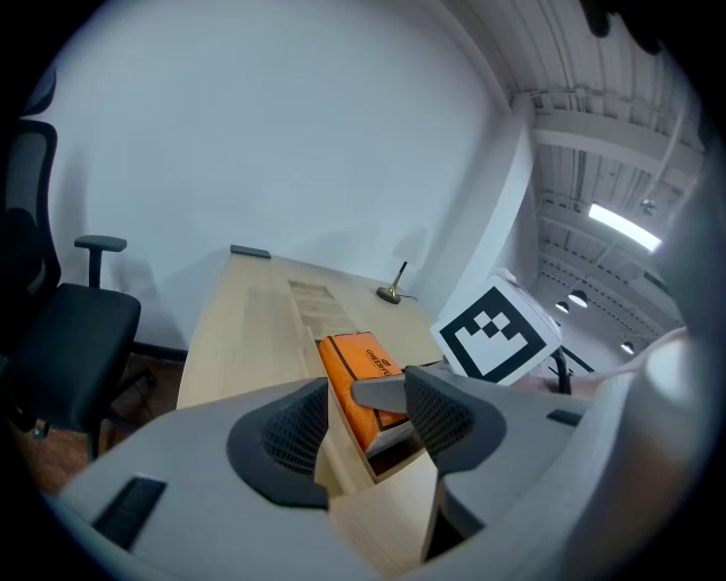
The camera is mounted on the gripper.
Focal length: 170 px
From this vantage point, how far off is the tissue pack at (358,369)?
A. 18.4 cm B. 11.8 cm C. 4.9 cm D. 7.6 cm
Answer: A
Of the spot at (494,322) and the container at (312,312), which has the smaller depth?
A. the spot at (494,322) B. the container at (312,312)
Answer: A
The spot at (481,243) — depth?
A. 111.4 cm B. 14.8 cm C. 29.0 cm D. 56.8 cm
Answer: A
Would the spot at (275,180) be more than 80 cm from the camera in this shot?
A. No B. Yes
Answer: A
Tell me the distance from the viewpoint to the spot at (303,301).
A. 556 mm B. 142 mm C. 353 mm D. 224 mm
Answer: C
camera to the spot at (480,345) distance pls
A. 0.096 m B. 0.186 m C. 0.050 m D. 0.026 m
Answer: A
